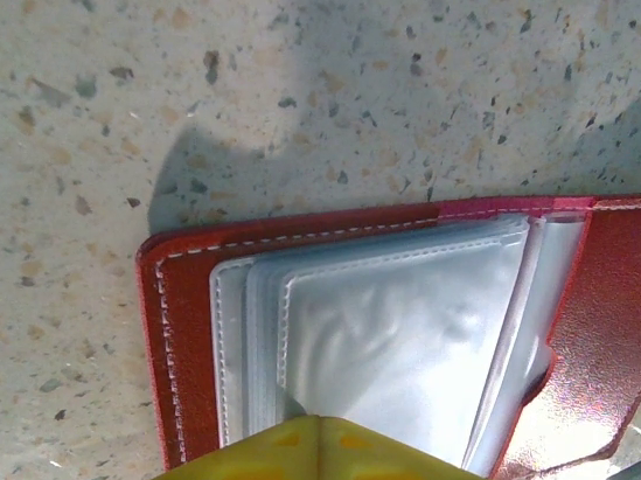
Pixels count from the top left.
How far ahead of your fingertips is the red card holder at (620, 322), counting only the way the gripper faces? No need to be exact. 0.05 m.
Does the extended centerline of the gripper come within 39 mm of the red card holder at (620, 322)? Nope.
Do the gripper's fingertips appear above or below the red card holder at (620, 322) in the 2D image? Below.
